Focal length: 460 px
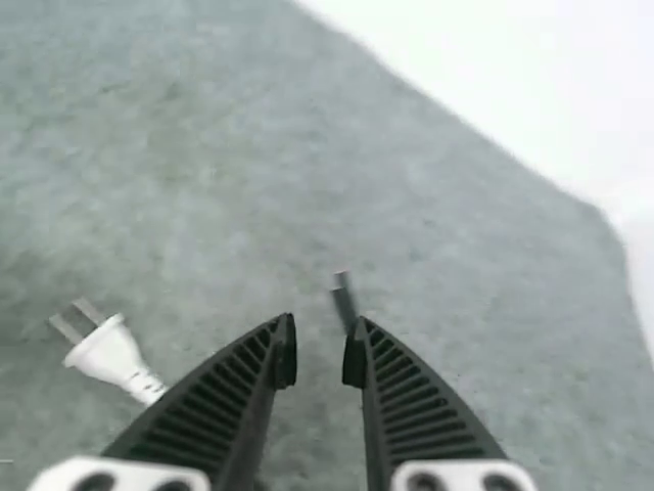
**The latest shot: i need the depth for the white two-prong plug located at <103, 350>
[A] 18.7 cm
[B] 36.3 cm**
[A] 18.7 cm

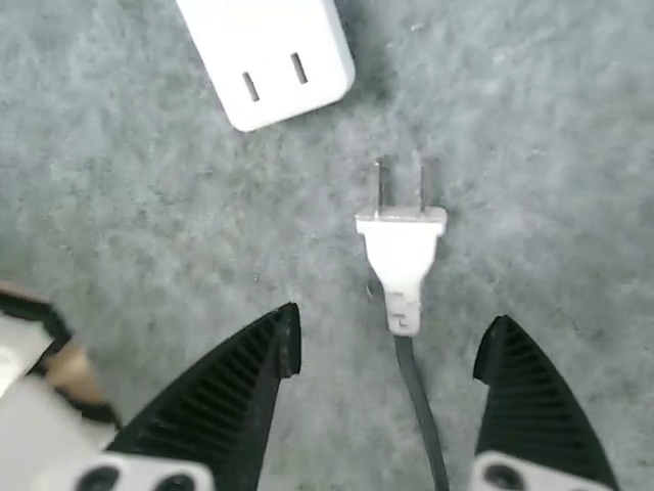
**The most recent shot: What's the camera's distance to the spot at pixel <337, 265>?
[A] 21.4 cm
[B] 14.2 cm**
[B] 14.2 cm

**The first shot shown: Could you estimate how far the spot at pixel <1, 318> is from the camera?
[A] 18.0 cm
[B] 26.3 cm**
[A] 18.0 cm

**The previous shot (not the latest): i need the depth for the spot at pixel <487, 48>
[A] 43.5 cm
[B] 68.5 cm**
[A] 43.5 cm

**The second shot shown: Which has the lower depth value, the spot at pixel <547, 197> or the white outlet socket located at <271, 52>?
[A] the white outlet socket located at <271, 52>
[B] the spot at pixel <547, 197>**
[A] the white outlet socket located at <271, 52>

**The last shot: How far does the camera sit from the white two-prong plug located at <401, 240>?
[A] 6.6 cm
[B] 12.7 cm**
[B] 12.7 cm

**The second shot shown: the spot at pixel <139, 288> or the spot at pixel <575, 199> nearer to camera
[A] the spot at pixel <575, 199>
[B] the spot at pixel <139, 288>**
[A] the spot at pixel <575, 199>

